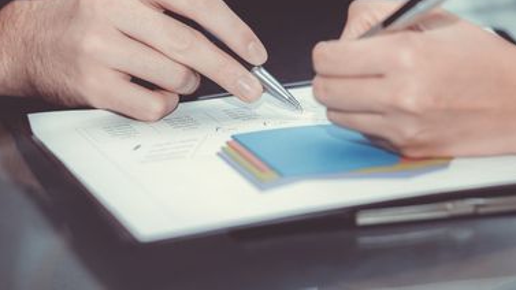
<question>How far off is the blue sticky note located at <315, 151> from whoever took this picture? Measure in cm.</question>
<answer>~59.5 cm</answer>
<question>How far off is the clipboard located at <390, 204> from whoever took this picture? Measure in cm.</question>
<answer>~56.2 cm</answer>
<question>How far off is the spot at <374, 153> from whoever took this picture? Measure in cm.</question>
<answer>~59.5 cm</answer>
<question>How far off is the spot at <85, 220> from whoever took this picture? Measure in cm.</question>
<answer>~59.4 cm</answer>
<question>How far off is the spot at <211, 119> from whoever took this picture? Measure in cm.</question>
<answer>~65.3 cm</answer>
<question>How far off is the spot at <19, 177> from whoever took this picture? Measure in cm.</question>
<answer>~63.6 cm</answer>
